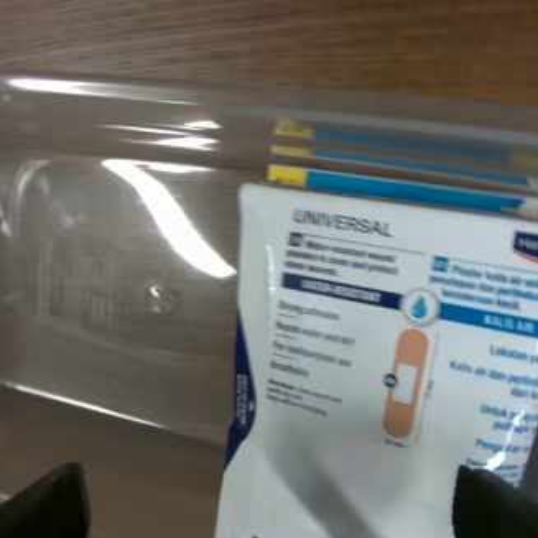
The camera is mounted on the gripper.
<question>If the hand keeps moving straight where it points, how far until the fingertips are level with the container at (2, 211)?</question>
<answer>~16.1 cm.</answer>
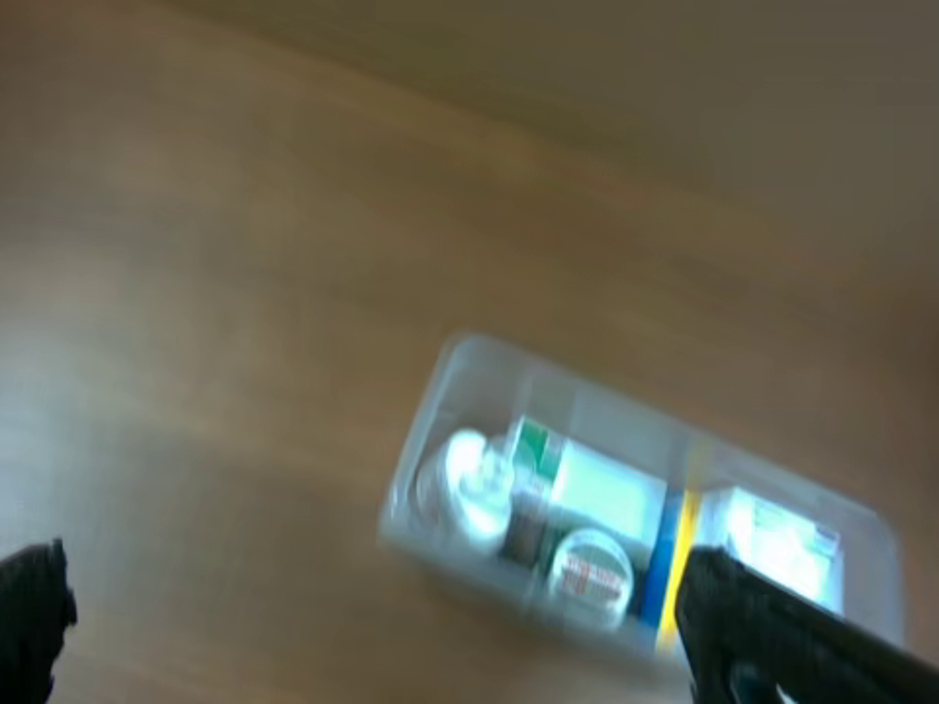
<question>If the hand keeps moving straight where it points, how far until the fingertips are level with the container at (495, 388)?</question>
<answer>~36.8 cm.</answer>
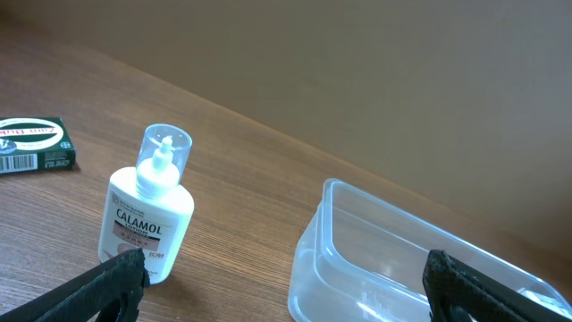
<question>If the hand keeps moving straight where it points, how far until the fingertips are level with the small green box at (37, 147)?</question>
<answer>~18.3 cm.</answer>
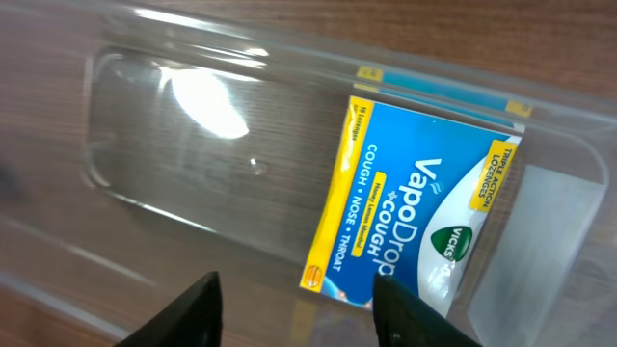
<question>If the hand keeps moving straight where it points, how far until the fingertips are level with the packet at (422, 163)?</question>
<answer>~6.8 cm.</answer>
